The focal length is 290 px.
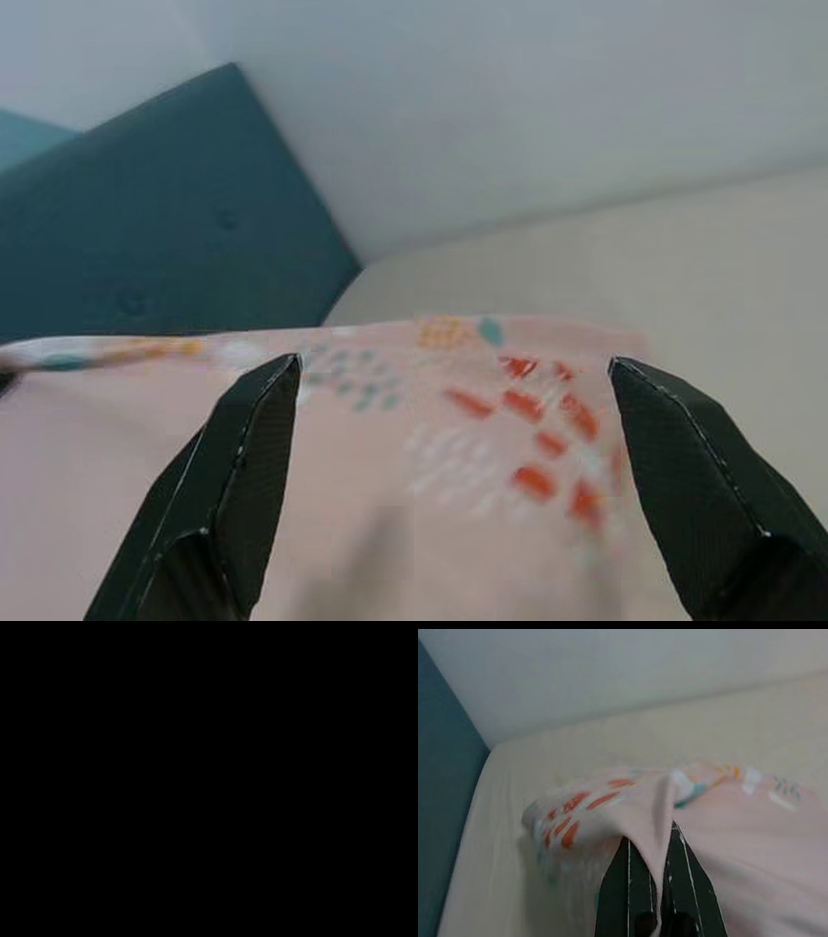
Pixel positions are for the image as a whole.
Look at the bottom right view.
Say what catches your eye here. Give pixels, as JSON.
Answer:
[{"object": "pink pillow", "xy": [742, 852]}]

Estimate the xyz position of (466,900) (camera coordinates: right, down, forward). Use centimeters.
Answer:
(-27.5, 20.8, 50.7)

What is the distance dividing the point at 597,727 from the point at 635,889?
81.5cm

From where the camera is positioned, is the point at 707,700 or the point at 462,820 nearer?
the point at 462,820

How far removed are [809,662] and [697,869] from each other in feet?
3.258

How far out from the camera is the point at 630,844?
83 mm

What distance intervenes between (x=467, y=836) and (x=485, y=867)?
0.365 ft

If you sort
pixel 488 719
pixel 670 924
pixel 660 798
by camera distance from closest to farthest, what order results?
pixel 670 924
pixel 660 798
pixel 488 719

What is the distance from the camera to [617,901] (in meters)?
0.069

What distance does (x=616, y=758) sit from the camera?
2.500 feet

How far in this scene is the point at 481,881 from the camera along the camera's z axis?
53.0 cm

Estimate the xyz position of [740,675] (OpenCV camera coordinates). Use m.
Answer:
(0.341, -0.313, 0.824)

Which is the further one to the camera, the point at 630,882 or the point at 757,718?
the point at 757,718

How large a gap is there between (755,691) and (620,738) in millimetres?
437

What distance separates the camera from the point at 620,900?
0.069 meters

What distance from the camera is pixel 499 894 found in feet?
1.651

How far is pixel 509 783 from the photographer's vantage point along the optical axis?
2.460 feet

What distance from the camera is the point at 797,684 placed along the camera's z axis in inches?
33.87
